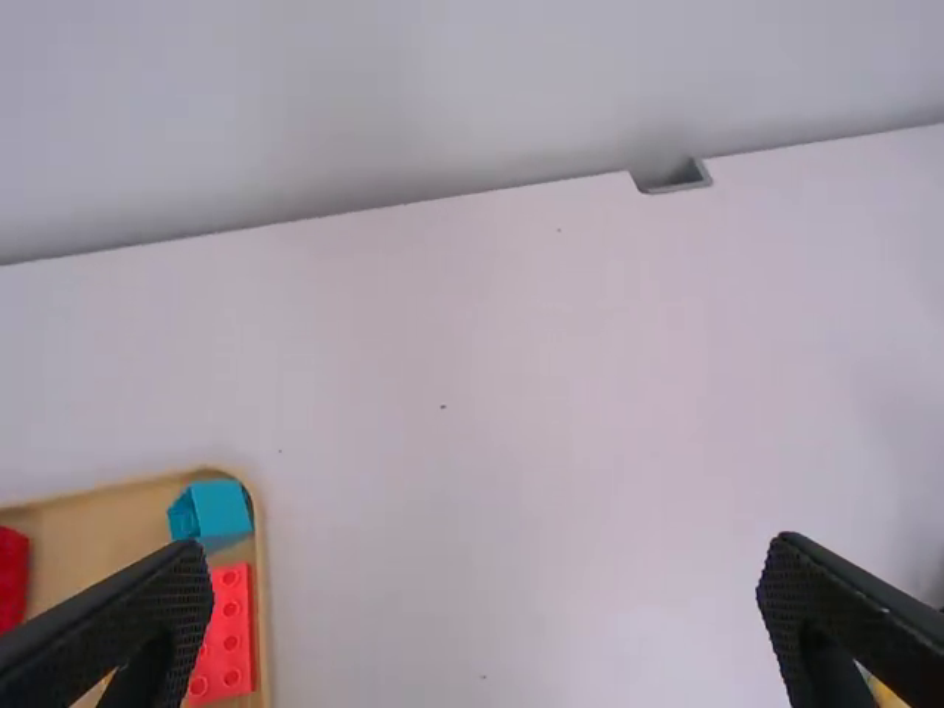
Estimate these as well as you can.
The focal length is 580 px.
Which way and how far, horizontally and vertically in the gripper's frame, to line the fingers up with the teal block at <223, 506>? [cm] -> Left: 14.5 centimetres, then down: 14.0 centimetres
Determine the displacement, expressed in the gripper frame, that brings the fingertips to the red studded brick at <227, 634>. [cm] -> Left: 13.3 centimetres, then down: 18.4 centimetres, then forward: 13.1 centimetres
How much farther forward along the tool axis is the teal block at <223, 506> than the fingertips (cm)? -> 17.9 centimetres
